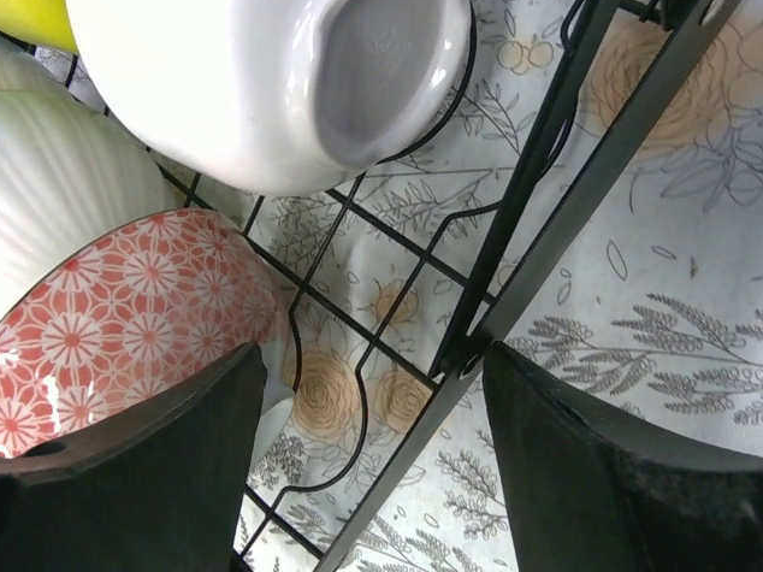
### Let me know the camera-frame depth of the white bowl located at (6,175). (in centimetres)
About 14.6 centimeters from the camera.

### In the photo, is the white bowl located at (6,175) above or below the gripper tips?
The white bowl located at (6,175) appears above the gripper tips in the photo.

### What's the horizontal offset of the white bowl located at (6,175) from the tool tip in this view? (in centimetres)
For the white bowl located at (6,175): 10.4 centimeters to the left.

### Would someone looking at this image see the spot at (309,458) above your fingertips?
No.

